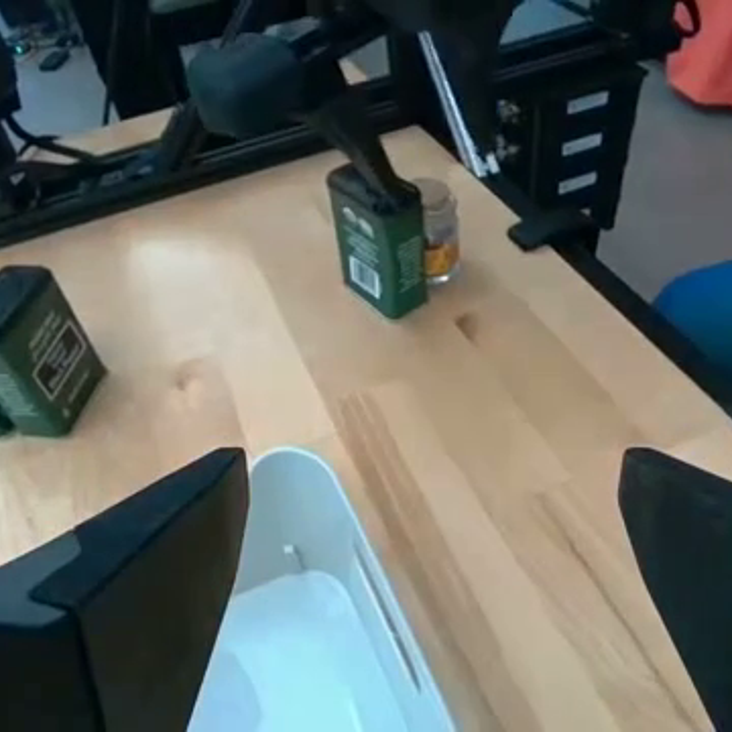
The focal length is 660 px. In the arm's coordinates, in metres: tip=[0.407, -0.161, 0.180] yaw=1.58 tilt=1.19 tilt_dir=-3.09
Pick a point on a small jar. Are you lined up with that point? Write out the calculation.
Small jar: pixel (436, 194)
Going straight down, the gripper lands at: (449, 715)
Offset right in the picture ≈ 0.018 m
Offset up in the picture ≈ 0.303 m
Picture right, in the arm's axes = (cos(yaw), sin(yaw)) = (cos(1.58), sin(1.58)) = (-0.009, 1.000)
Picture up, in the arm's axes = (-sin(yaw), cos(yaw)) = (-1.000, -0.009)
Move = offset right · picture right + offset up · picture up = 0.018 · (-0.009, 1.000) + 0.303 · (-1.000, -0.009) = (-0.303, 0.015) m
Goal = tip + move = (0.407, -0.161) + (-0.303, 0.015) = (0.104, -0.146) m
Distance to move = √((-0.303)² + 0.015²) = 0.303 m
Lined up (within 0.02 m)? 0.303 ≥ 0.02, so no
